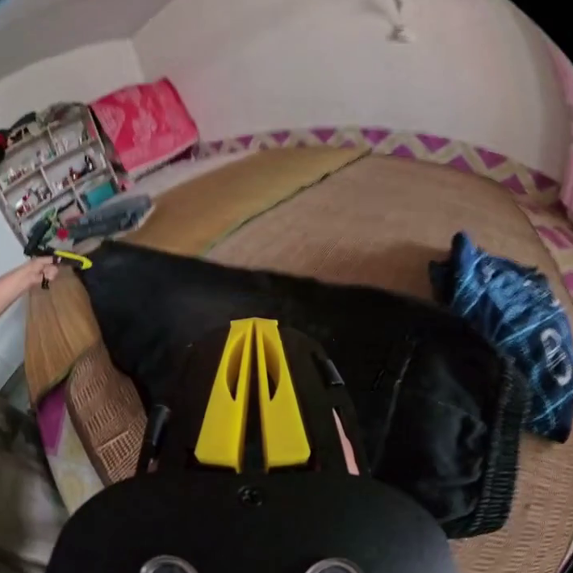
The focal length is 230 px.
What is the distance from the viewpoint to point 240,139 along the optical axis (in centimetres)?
210.8

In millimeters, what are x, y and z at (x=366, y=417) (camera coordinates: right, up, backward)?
(94, -142, -223)

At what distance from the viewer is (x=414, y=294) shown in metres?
0.423

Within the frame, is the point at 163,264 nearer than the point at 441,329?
No

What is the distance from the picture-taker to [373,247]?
1.825 ft

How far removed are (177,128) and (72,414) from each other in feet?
9.261

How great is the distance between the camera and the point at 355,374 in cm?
26.7

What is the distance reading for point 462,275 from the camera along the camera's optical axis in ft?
1.054

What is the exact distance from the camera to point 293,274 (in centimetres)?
49.2

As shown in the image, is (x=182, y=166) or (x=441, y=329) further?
(x=182, y=166)

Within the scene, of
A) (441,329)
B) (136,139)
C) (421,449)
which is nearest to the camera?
(421,449)

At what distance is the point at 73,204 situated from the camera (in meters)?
1.754

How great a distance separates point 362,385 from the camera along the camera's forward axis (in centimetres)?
25.2

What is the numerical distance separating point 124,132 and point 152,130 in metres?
0.296

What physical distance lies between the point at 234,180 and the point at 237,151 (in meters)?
1.335

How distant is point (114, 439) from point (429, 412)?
450mm

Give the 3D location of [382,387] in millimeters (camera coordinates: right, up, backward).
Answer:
(115, -113, -241)

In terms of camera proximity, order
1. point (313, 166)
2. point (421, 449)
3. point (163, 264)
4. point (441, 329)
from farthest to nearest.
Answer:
point (313, 166), point (163, 264), point (441, 329), point (421, 449)

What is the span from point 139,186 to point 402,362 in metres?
2.508

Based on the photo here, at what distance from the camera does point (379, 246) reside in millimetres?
558

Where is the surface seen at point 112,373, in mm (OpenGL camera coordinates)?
(-336, -159, -342)

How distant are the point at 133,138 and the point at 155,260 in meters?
2.245

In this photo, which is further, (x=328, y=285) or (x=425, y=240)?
(x=425, y=240)
